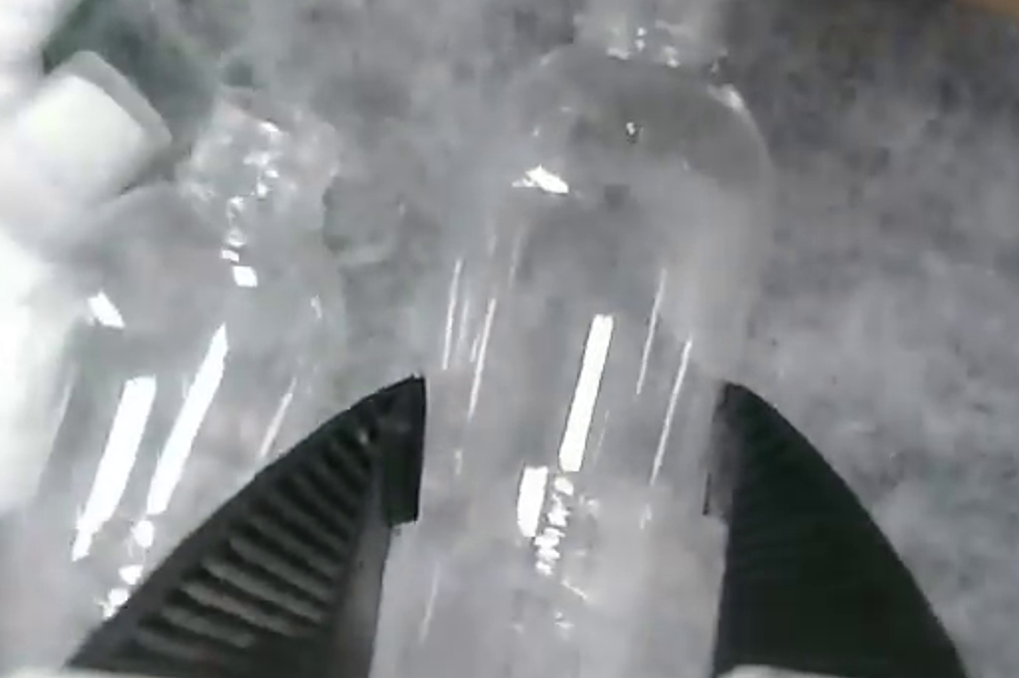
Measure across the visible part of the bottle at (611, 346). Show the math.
Physical size ≈ 4.8 cm
Edges: (447, 325), (735, 362)
Size in pixels = √((735 − 447)² + (362 − 325)²) = 290 px
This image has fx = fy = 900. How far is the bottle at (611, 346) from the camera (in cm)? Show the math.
Depth = focal length × physical size ÷ size in pixels = 900 × 4.8 ÷ 290 = 14.9 cm
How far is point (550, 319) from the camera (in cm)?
14.8
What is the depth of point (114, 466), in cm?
16.4
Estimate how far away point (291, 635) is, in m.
0.087
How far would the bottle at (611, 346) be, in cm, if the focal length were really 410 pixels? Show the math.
Depth = focal length × physical size ÷ size in pixels = 410 × 4.8 ÷ 290 = 6.8 cm
